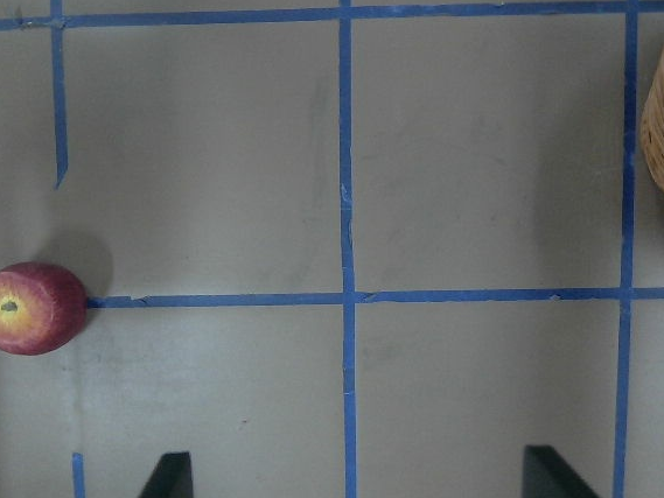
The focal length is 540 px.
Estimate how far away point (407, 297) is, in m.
0.466
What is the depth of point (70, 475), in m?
0.490
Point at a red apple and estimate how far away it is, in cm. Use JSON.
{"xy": [29, 307], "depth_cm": 41.8}
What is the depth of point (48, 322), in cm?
42.2
